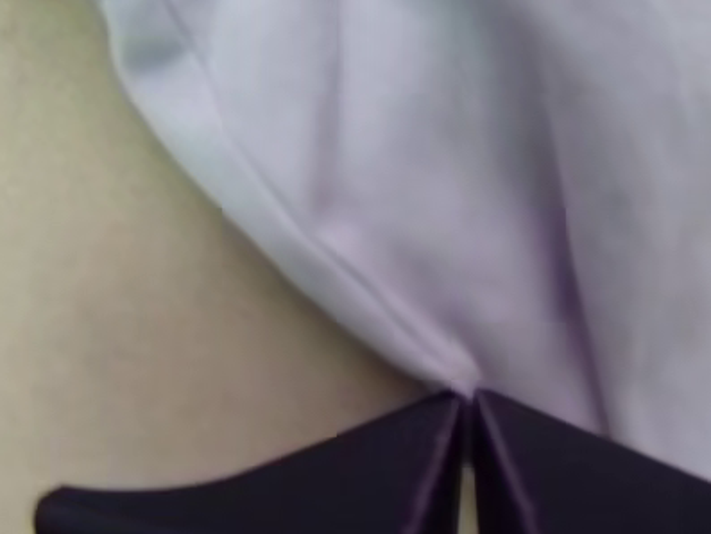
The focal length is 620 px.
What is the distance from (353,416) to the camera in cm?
11.8

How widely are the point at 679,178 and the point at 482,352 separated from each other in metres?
0.05

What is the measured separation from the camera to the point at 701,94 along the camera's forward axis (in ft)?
0.34

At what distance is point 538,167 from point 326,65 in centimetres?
4.3

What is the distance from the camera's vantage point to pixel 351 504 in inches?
2.11

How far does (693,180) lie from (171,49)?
102 millimetres

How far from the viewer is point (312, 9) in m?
0.10

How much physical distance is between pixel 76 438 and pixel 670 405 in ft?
0.39

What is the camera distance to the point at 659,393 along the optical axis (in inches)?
4.31

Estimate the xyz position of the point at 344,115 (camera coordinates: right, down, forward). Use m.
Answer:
(-0.002, -0.027, 0.107)

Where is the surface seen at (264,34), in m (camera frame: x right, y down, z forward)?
(-0.018, -0.041, 0.105)

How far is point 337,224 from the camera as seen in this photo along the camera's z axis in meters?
0.11

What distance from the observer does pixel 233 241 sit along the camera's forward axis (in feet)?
0.37

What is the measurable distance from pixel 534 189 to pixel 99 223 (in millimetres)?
81

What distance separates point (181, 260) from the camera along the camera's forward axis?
0.11 m

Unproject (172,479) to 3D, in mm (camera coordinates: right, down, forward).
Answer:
(-37, 41, 114)

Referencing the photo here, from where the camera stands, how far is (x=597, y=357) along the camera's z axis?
4.36 inches

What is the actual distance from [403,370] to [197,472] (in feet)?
0.15
